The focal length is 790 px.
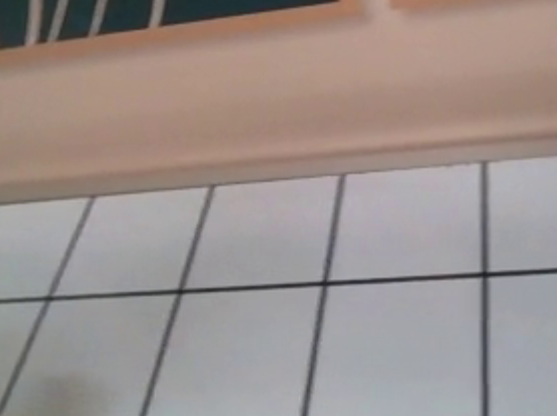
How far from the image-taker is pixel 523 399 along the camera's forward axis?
0.404m

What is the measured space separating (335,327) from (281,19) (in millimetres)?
206

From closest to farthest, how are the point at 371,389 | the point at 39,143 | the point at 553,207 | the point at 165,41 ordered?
1. the point at 371,389
2. the point at 553,207
3. the point at 165,41
4. the point at 39,143

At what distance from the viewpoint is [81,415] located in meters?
0.485

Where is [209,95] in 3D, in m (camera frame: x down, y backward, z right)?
(-0.082, -0.586, -0.049)

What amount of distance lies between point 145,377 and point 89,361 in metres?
0.045

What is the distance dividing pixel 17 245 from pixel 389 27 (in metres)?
0.321

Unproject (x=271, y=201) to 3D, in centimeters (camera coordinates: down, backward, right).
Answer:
(-0.5, -56.6, -0.4)

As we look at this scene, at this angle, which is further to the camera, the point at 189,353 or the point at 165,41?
the point at 165,41

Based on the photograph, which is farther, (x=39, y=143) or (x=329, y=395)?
(x=39, y=143)

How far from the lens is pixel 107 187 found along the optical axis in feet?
2.072

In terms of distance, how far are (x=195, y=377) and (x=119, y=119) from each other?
0.757 ft

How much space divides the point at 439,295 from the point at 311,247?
3.85 inches

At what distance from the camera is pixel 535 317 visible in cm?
43.6

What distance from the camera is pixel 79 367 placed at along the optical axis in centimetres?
51.2

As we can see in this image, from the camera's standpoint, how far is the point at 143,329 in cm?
51.9

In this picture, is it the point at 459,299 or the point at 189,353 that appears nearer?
the point at 459,299

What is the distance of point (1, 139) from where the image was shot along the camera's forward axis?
0.659 m

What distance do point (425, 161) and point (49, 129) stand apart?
298 mm

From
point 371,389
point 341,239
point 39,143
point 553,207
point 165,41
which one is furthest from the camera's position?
point 39,143

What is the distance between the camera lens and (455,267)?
1.569ft

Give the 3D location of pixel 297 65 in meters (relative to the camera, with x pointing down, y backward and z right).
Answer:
(-0.099, -0.553, 0.014)

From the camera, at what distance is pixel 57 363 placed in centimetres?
52.0
